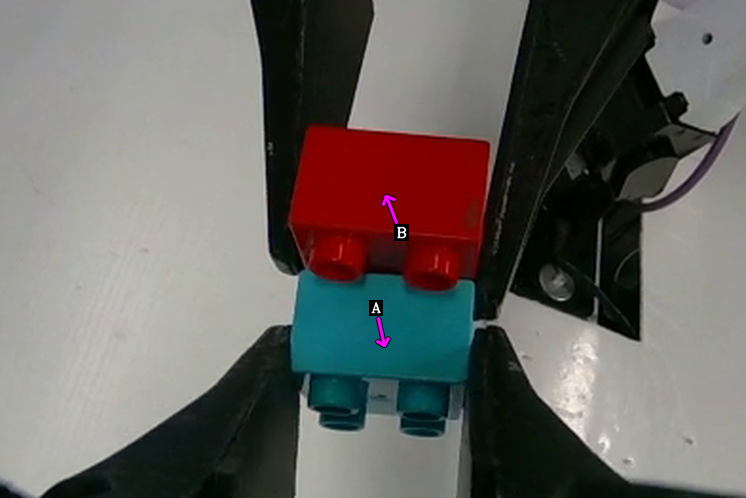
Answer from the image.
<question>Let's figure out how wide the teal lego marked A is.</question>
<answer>~29 mm</answer>
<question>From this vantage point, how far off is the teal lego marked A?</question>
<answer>~123 mm</answer>
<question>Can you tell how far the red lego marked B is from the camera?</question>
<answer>~120 mm</answer>
